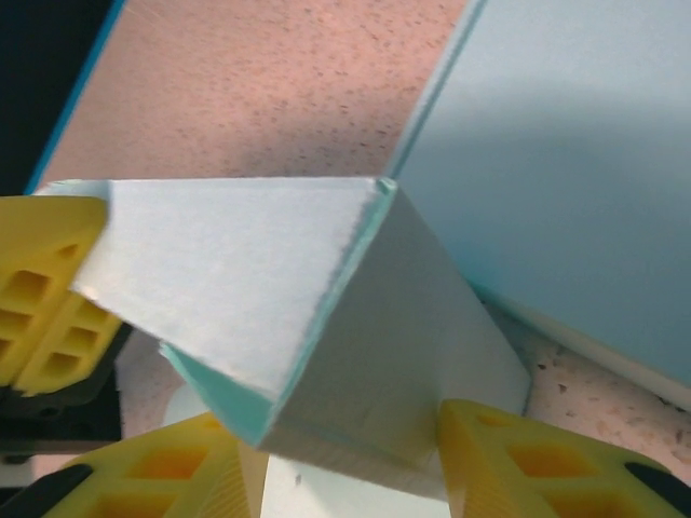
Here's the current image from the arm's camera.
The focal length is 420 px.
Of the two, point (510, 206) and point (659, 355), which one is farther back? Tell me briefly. Point (510, 206) is deeper.
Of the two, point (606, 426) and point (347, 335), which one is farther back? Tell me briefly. Point (606, 426) is deeper.
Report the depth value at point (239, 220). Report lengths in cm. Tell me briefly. The depth is 9 centimeters.
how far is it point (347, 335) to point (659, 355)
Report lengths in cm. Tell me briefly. Approximately 7 centimeters.
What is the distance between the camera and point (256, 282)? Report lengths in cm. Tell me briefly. Approximately 8 centimeters.
